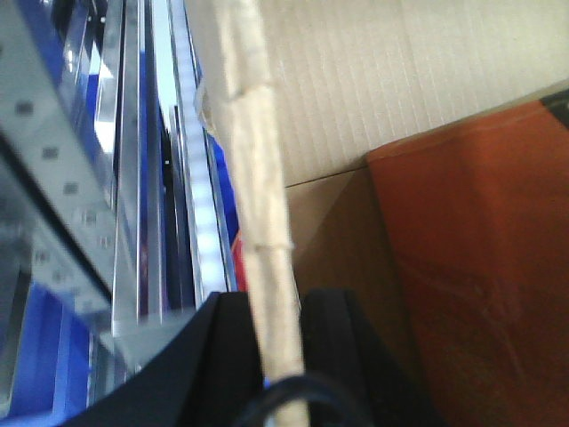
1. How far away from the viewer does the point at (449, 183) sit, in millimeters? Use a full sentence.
Seen from the camera, the point at (449, 183) lies at a depth of 205 mm.
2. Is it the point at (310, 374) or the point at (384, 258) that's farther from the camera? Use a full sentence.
Seen from the camera, of the point at (310, 374) and the point at (384, 258) the further one is the point at (384, 258).
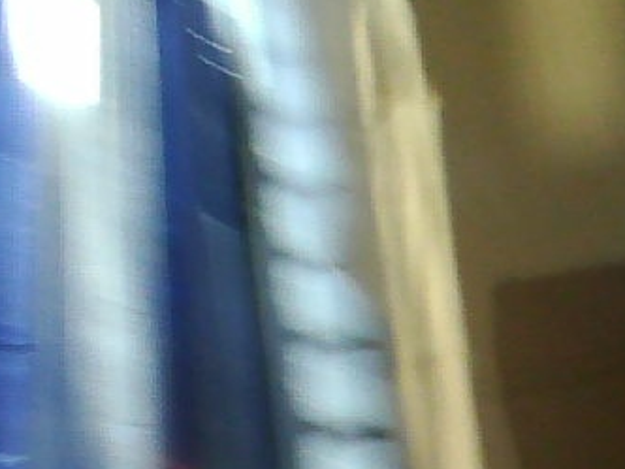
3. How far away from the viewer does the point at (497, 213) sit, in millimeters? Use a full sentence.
Seen from the camera, the point at (497, 213) lies at a depth of 312 mm.
